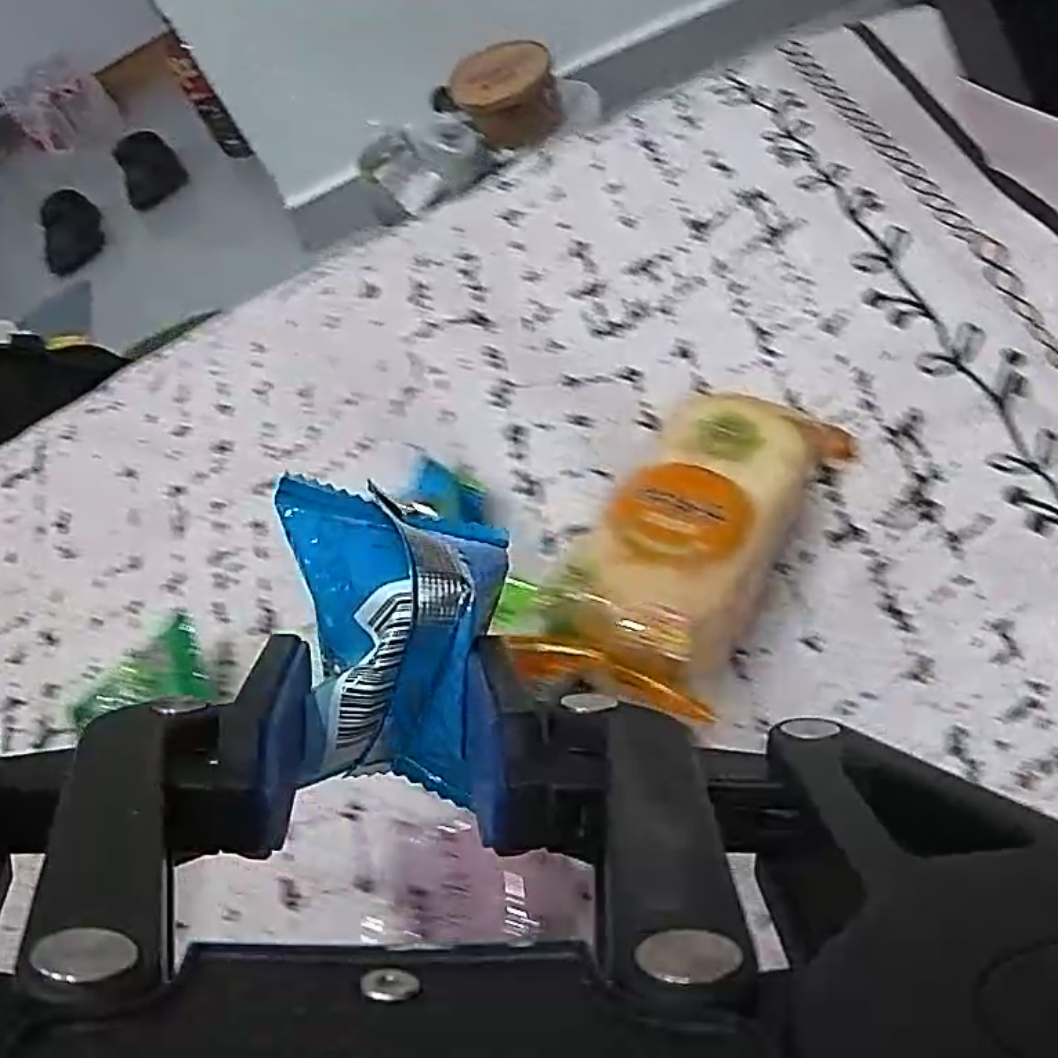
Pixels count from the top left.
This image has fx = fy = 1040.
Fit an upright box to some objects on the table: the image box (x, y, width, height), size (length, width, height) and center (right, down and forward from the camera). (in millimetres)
1. packaged bread: [557, 394, 298, 291], [83, 36, 41], [44, 3, 243] mm

